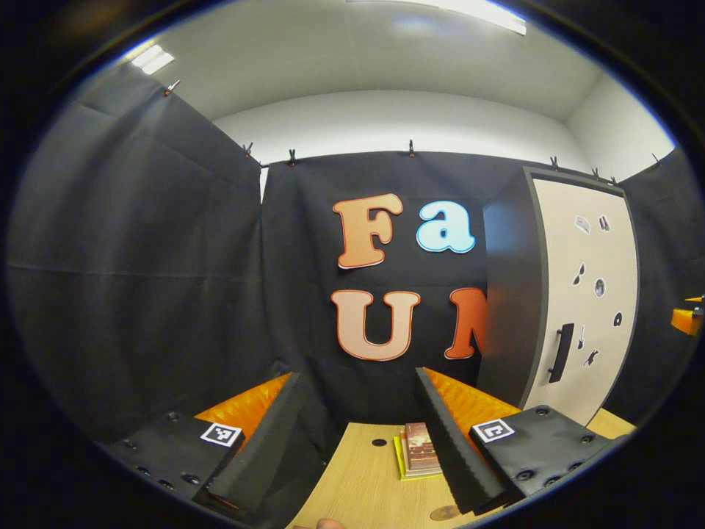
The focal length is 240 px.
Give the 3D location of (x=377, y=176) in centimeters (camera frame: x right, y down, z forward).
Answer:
(10.9, -44.4, 97.7)

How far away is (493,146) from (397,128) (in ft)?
1.899

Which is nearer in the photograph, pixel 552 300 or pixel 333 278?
pixel 552 300

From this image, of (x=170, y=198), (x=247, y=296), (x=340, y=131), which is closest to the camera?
(x=170, y=198)

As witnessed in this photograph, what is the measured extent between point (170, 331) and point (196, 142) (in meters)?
0.654

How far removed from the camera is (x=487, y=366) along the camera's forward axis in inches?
22.50

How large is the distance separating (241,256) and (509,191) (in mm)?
890

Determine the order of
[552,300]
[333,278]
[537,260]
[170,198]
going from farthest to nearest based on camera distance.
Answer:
[333,278] → [170,198] → [537,260] → [552,300]

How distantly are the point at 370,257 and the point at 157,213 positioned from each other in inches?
29.46

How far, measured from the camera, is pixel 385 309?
860mm

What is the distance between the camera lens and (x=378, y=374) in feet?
2.773

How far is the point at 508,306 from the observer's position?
503 mm

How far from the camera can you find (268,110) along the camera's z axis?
4.186 ft

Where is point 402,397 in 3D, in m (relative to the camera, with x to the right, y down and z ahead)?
(0.205, 0.614, 0.803)

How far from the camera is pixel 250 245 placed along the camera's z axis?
86.1 cm

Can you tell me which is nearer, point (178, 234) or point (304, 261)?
point (178, 234)

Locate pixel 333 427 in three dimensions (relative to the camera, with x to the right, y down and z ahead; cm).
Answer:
(-9.5, 91.8, 90.4)

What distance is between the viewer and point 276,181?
0.999 m

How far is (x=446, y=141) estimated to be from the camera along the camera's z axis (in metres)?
1.056

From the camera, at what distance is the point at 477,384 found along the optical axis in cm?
62.0

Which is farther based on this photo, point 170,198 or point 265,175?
point 265,175

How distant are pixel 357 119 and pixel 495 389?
1.576 meters

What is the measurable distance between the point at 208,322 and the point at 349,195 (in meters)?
0.783
